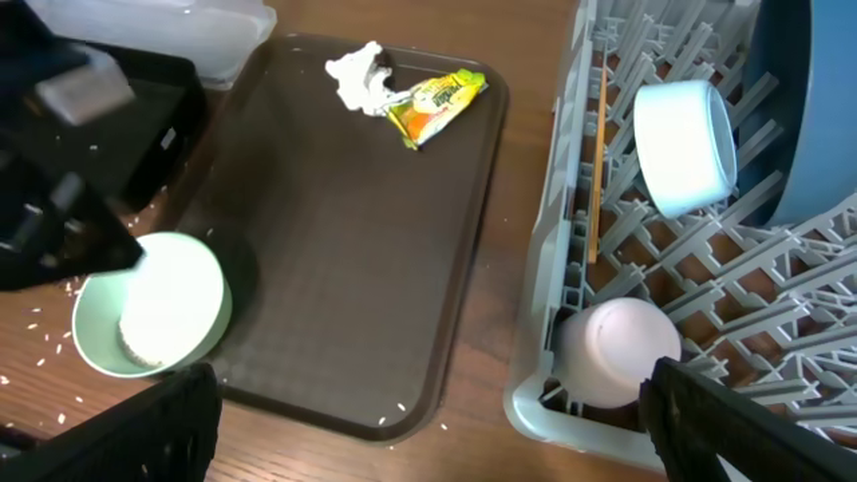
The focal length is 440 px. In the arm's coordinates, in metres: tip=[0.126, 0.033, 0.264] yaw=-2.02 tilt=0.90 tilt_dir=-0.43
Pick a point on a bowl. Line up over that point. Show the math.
Bowl: pixel (168, 296)
Where the gripper would land: (436, 442)
Gap right in the image ≈ -0.233 m
Gap up in the image ≈ 0.112 m
Image right, in the arm's axes = (cos(yaw), sin(yaw)) = (cos(-2.02), sin(-2.02)) = (-0.434, -0.901)
Image up, in the arm's axes = (-sin(yaw), cos(yaw)) = (0.901, -0.434)
Move = gap right × image right + gap up × image up = -0.233 × (-0.434, -0.901) + 0.112 × (0.901, -0.434) = (0.202, 0.161) m
New position = tip + move = (0.126, 0.033) + (0.202, 0.161) = (0.328, 0.194) m
Length of the move = √(0.202² + 0.161²) = 0.258 m
Lined up already (within 0.02 m)? 0.258 ≥ 0.02, so no
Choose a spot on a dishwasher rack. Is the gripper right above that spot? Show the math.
Dishwasher rack: pixel (774, 348)
Where the gripper would land: (436, 442)
Gap right in the image ≈ 0.274 m
Gap up in the image ≈ 0.068 m
Image right, in the arm's axes = (cos(yaw), sin(yaw)) = (cos(-2.02), sin(-2.02)) = (-0.434, -0.901)
Image up, in the arm's axes = (-sin(yaw), cos(yaw)) = (0.901, -0.434)
Move = gap right × image right + gap up × image up = 0.274 × (-0.434, -0.901) + 0.068 × (0.901, -0.434) = (-0.058, -0.276) m
New position = tip + move = (0.126, 0.033) + (-0.058, -0.276) = (0.068, -0.243) m
Length of the move = √((-0.058)² + (-0.276)²) = 0.282 m
Lined up (within 0.02 m)? 0.282 ≥ 0.02, so no
